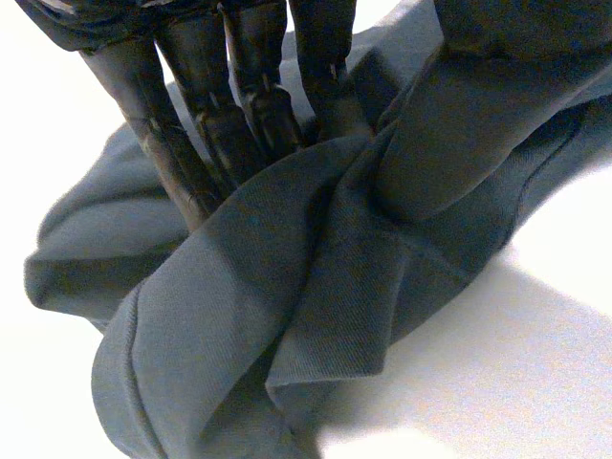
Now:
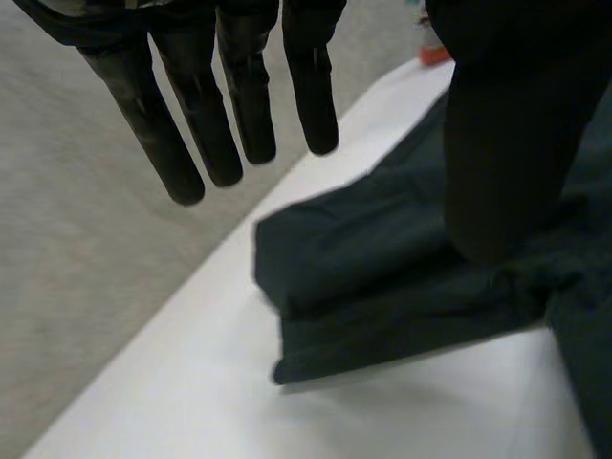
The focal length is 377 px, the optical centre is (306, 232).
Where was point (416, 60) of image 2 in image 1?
out of view
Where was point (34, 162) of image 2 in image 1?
out of view
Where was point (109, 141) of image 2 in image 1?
out of view
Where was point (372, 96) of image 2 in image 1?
out of view
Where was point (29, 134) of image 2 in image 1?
out of view
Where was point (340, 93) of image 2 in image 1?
out of view
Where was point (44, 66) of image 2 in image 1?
out of view
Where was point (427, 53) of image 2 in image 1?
out of view
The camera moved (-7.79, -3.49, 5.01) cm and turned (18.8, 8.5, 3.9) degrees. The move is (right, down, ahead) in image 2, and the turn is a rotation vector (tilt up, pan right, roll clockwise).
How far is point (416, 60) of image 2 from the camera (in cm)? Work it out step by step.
In image 1: out of view, so can't triangulate
Estimated depth ≈ 79.9 cm
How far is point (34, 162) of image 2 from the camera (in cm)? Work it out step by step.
In image 1: out of view, so can't triangulate
Estimated depth ≈ 51.0 cm
